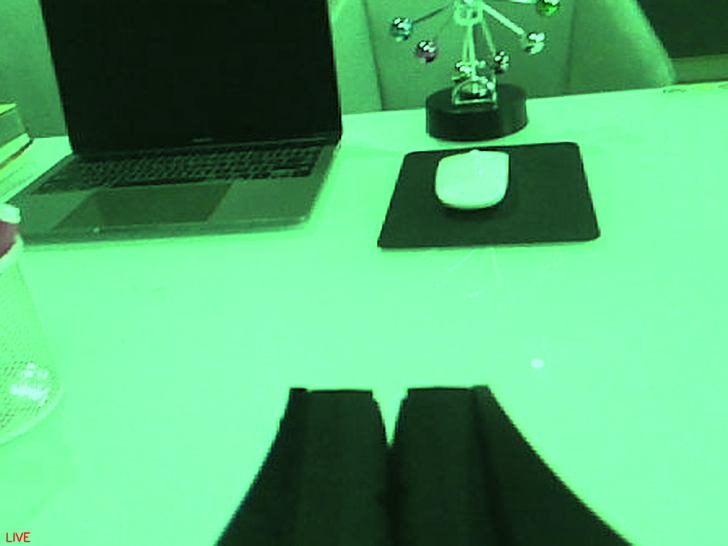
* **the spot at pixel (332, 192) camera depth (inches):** 28
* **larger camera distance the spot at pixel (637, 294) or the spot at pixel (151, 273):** spot at pixel (151, 273)
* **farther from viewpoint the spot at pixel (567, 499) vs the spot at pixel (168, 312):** spot at pixel (168, 312)
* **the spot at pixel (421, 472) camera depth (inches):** 4
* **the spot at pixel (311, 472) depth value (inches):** 4
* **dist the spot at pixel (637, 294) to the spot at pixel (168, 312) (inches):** 12
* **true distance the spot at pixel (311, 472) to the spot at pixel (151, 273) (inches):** 21
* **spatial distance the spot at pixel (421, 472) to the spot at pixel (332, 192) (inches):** 24
